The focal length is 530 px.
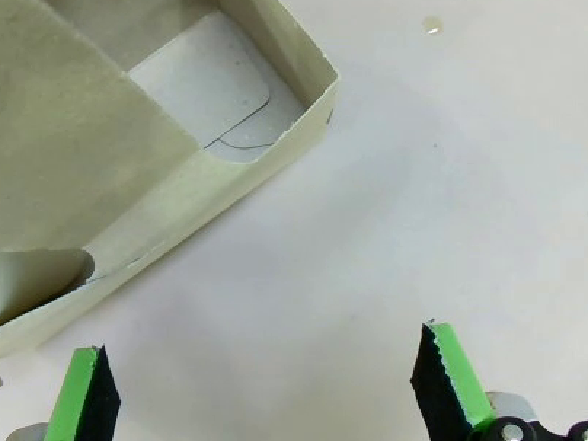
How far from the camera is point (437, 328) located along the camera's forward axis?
0.414ft

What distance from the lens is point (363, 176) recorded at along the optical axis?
241 mm

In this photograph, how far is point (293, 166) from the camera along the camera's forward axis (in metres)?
0.242

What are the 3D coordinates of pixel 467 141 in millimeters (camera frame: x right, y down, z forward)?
(83, -37, 240)

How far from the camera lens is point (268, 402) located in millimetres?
237

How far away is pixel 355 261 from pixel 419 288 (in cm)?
3.3

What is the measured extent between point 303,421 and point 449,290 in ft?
0.298

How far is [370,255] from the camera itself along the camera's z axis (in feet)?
0.784

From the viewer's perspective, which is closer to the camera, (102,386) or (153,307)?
(102,386)

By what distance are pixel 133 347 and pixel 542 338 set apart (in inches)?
7.81

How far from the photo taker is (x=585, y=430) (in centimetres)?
8.9

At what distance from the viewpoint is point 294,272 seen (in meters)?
0.240

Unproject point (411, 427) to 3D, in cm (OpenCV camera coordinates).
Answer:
(5.7, 9.7, 23.4)

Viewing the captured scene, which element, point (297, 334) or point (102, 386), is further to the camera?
point (297, 334)

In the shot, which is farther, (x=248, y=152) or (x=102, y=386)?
(x=248, y=152)

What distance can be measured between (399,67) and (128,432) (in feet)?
0.727

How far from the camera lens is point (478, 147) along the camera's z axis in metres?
0.240

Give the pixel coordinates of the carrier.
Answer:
[207,169]
